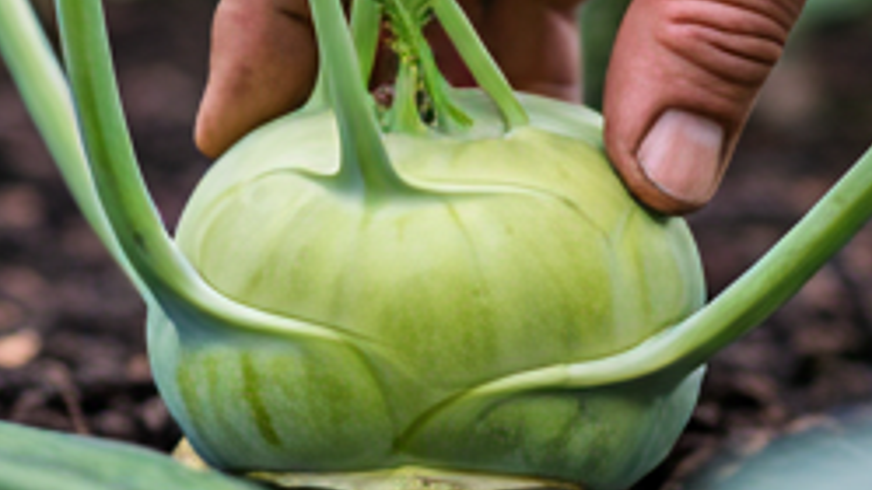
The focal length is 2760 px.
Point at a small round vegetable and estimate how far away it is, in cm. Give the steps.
Pixel: (432, 327)
Edge pixels: (152, 341), (698, 306)
Span in the image = sqrt((698 - 152)^2 + (341 - 306)^2) = 547 px
Physical span: about 10.0 cm
Distance = focal length * physical span / span in the image = 2760 * 10.0 / 547 = 50.5 cm
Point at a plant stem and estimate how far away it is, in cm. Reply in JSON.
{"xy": [92, 43], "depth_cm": 49.1}
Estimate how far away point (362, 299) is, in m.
0.49
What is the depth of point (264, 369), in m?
0.50
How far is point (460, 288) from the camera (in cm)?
49.3
